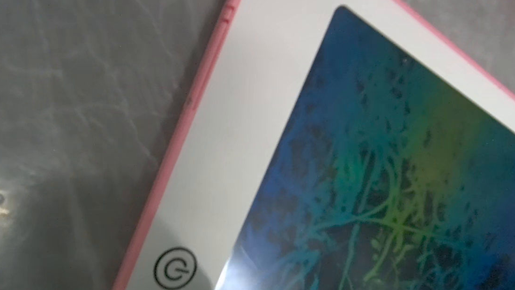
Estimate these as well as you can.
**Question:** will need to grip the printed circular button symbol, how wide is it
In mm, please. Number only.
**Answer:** 12

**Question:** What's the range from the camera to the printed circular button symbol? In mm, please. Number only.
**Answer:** 91

